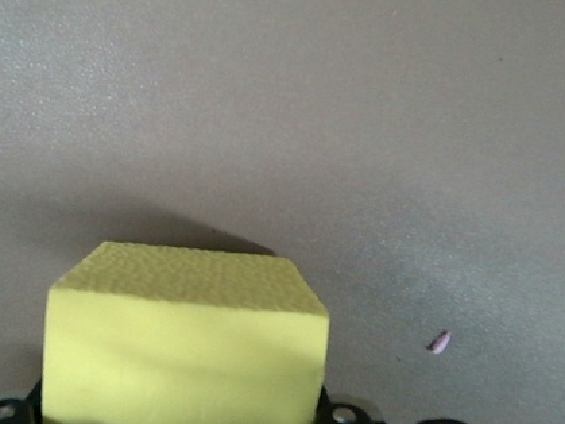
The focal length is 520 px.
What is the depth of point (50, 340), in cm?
11.0
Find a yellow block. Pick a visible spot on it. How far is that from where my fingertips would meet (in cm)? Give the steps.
Where the fingertips would meet: pixel (187, 380), depth ≈ 16.4 cm
Yellow block: pixel (186, 353), depth ≈ 11.1 cm
Forward = object depth - fingertip depth = 11.1 - 16.4 = -5.3 cm
Right of the fingertips ≈ 0.3 cm
Down from the fingertips ≈ -2.6 cm
Straight-line distance = √(forward² + right² + down²) = √((-5.3)² + 0.3² + (-2.6)²) = 5.9 cm
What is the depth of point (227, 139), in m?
0.17
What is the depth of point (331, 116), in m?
0.17
